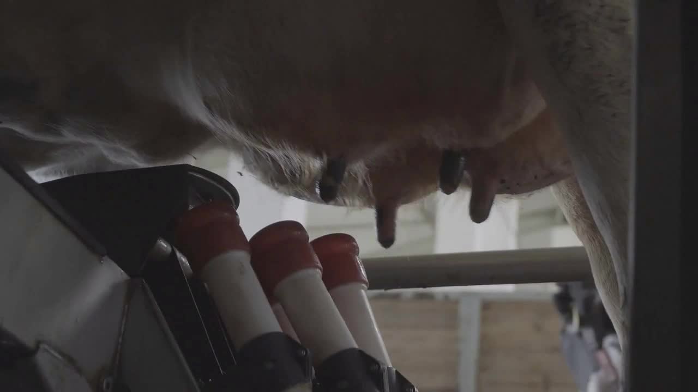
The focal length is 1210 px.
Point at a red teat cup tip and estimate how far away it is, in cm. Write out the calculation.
Pixel: (209, 233)
Edge pixels: (178, 247), (239, 218)
Span in the image = √((239 − 178)² + (247 − 218)²) = 68 px
Physical span ≈ 6.6 cm
Distance = focal length × physical span / span in the image = 1210 × 6.6 / 68 = 117.4 cm
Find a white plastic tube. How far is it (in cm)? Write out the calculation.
Pixel: (300, 287)
Edge pixels: (268, 226), (334, 353)
Span in the image = √((334 − 268)² + (353 − 226)²) = 143 px
Physical span ≈ 14.0 cm
Distance = focal length × physical span / span in the image = 1210 × 14.0 / 143 = 118.5 cm
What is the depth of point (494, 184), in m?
1.385
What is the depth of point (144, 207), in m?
1.200
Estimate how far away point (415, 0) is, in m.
1.237
